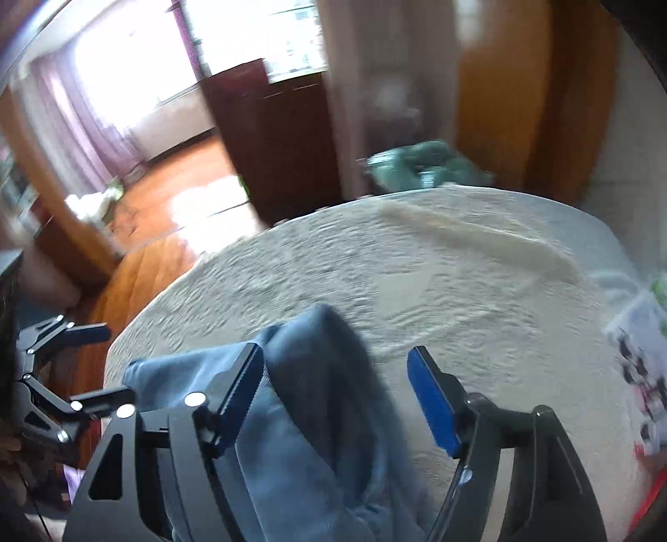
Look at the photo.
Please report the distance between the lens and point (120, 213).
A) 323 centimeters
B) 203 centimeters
B)
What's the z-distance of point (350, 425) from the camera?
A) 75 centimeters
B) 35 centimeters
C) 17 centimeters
C)
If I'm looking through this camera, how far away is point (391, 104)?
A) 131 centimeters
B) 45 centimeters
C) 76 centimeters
C)
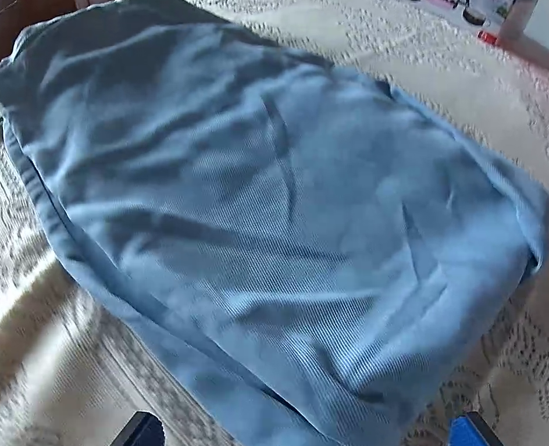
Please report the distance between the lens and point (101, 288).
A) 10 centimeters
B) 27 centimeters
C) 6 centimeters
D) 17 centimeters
D)
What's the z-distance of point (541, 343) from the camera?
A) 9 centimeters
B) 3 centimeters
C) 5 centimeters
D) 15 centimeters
D)
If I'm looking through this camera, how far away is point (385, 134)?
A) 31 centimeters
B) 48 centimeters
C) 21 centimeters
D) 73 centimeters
C)
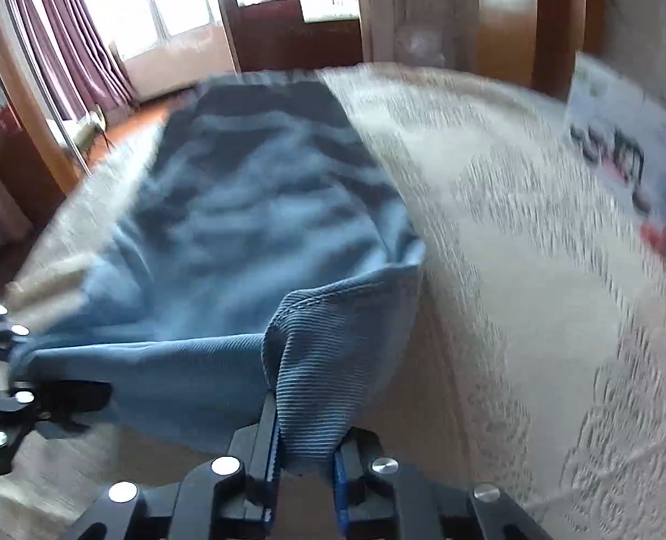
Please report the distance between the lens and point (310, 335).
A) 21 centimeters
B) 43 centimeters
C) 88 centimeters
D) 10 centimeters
D)
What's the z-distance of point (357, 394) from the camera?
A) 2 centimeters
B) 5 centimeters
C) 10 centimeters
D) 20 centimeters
C)
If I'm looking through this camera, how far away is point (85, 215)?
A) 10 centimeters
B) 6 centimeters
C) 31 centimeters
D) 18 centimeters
C)
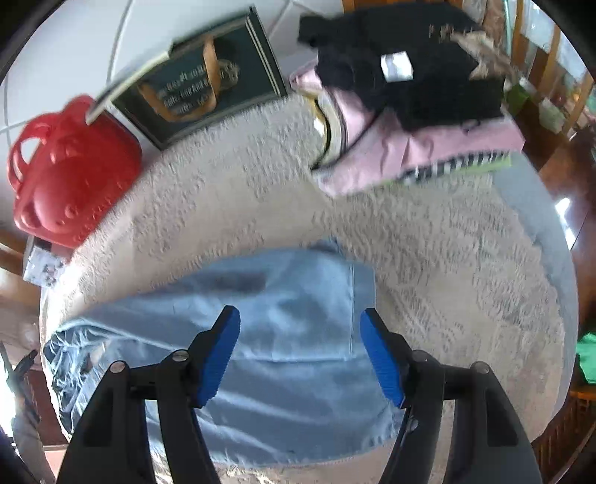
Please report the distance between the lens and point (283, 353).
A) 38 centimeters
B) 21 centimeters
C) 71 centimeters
B)
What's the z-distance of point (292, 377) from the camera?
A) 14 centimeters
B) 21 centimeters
B)
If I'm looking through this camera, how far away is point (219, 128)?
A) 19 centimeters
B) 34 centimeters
B)
